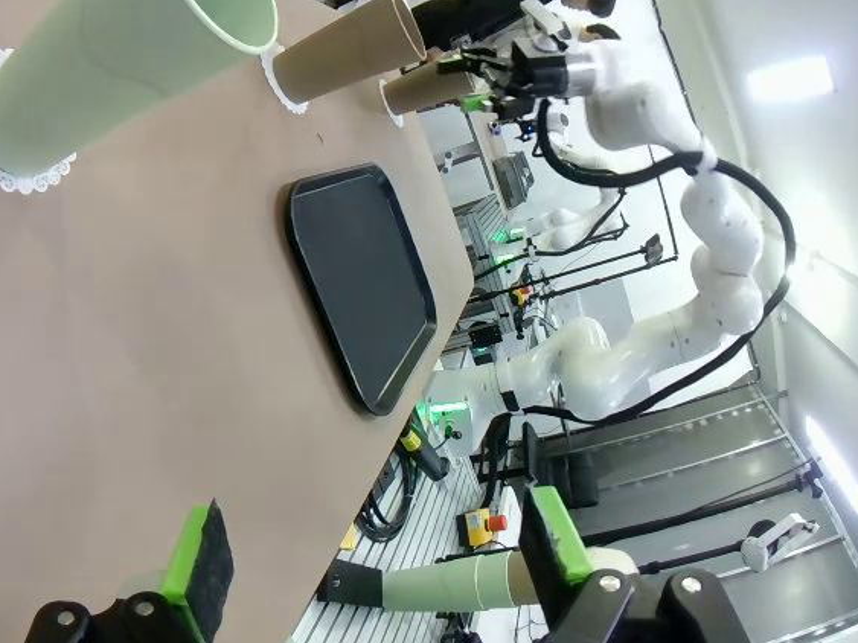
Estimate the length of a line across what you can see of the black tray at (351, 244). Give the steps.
True size ≈ 28.3 cm
Edge pixels: (326, 174), (404, 382)
Apparent size = √((404 − 326)² + (382 − 174)²) = 222 px
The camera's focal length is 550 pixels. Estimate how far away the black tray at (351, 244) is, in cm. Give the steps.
Depth = focal length × true size ÷ apparent size = 550 × 28.3 ÷ 222 = 70.1 cm
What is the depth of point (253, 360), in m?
0.428
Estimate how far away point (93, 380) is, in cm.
27.5
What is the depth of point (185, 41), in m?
0.182
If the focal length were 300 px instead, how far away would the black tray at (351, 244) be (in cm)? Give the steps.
Depth = focal length × true size ÷ apparent size = 300 × 28.3 ÷ 222 = 38.2 cm
